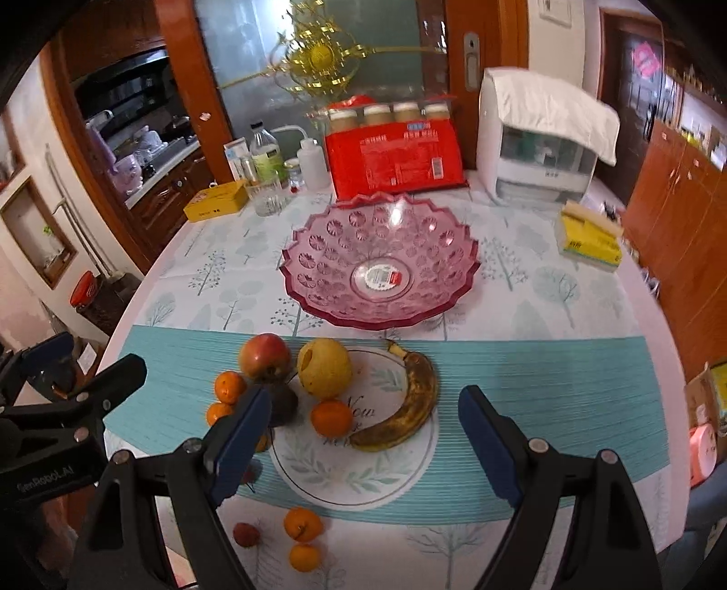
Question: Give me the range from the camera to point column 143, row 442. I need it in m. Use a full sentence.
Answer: Measured from the camera, point column 143, row 442 is 0.296 m away.

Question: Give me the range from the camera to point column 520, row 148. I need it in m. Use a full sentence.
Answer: Measured from the camera, point column 520, row 148 is 0.400 m away.

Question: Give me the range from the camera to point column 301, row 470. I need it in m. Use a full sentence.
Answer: Measured from the camera, point column 301, row 470 is 0.275 m away.

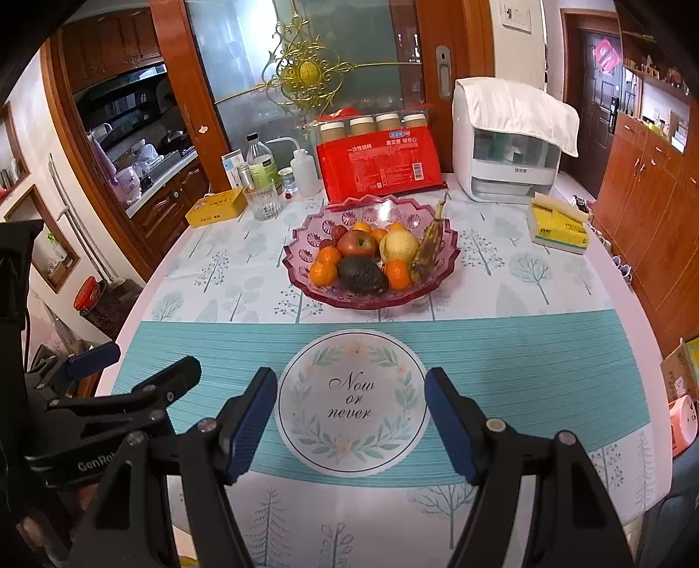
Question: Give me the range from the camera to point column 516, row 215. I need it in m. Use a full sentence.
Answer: Measured from the camera, point column 516, row 215 is 0.514 m away.

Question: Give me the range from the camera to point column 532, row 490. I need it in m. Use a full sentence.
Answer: Measured from the camera, point column 532, row 490 is 0.201 m away.

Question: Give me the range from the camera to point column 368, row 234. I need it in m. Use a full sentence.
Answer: Measured from the camera, point column 368, row 234 is 0.440 m away.

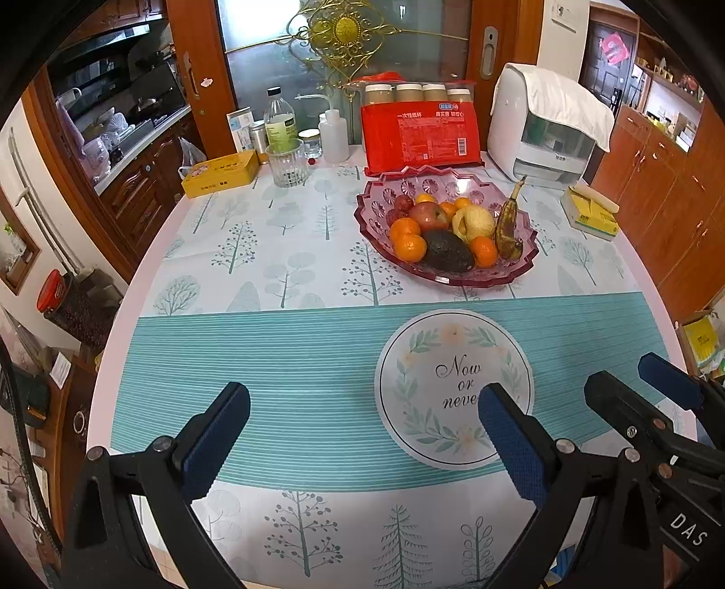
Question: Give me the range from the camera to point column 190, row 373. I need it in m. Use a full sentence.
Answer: Measured from the camera, point column 190, row 373 is 0.319 m away.

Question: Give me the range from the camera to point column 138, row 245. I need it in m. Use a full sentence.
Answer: Measured from the camera, point column 138, row 245 is 1.093 m away.

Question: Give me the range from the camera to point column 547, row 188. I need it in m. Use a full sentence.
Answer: Measured from the camera, point column 547, row 188 is 0.551 m away.

